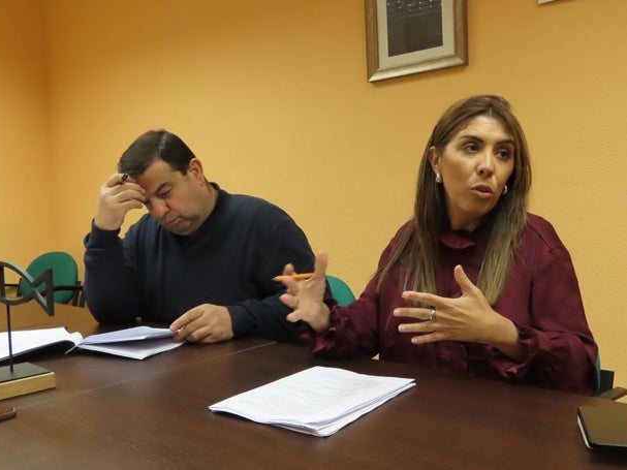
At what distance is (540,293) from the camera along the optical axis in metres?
1.27

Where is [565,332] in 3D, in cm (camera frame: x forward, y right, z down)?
(120, 52, 20)

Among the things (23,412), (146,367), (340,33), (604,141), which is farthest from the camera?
(340,33)

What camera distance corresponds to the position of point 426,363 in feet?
4.45

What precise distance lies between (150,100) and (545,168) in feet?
8.02

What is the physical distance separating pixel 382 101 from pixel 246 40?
929 millimetres

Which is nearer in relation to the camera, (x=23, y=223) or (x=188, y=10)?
(x=188, y=10)

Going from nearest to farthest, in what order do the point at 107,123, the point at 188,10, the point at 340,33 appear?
1. the point at 340,33
2. the point at 188,10
3. the point at 107,123

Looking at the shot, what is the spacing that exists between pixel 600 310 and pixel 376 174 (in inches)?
41.7

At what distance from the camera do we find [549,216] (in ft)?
7.11

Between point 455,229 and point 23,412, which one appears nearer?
point 23,412

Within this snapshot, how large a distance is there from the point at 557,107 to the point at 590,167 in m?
0.25

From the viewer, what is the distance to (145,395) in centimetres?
108

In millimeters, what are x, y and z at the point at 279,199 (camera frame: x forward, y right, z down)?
(2977, -175, -181)

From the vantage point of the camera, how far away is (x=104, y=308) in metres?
1.80

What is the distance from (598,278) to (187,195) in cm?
146

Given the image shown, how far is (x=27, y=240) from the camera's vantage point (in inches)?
166

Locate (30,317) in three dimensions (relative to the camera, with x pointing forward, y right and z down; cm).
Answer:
(195, -96, 28)

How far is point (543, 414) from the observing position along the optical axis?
92 cm

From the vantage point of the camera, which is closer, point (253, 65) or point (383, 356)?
point (383, 356)

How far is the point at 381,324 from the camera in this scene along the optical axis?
1.48 meters

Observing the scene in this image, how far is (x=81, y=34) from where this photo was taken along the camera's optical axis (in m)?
4.03

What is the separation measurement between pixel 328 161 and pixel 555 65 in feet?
3.51
